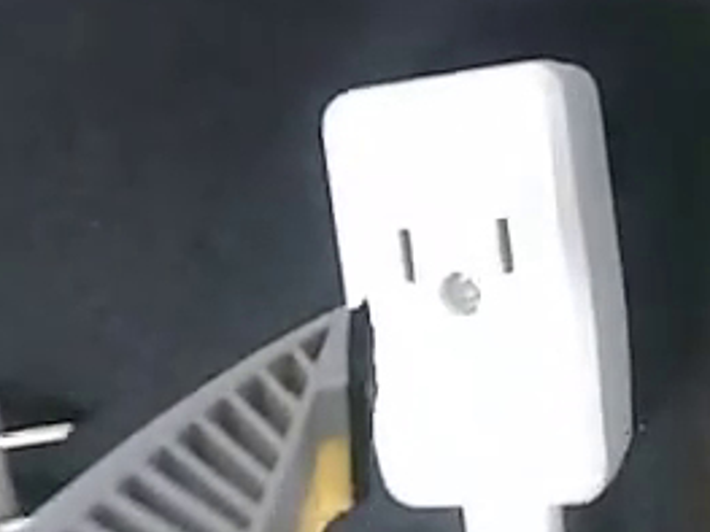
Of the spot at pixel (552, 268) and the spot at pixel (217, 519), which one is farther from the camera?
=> the spot at pixel (552, 268)
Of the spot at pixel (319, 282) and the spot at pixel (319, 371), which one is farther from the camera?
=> the spot at pixel (319, 282)
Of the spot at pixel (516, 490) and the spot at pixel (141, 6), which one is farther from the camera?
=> the spot at pixel (141, 6)
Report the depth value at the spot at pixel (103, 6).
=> 17.2 cm
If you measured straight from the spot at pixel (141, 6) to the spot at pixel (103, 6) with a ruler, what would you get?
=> 0.6 cm
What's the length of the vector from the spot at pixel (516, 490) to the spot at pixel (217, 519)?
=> 4.7 cm
